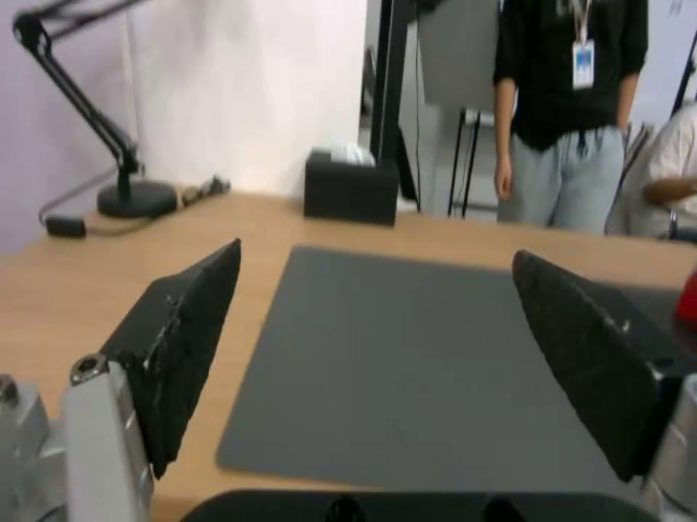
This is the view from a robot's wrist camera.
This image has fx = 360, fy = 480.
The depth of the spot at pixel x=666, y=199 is 1.669 m.
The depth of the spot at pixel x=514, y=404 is 0.372 m.
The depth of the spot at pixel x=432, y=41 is 1.812 m.
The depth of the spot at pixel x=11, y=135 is 0.836 m.
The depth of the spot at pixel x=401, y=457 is 0.315 m.
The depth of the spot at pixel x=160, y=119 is 0.843 m.
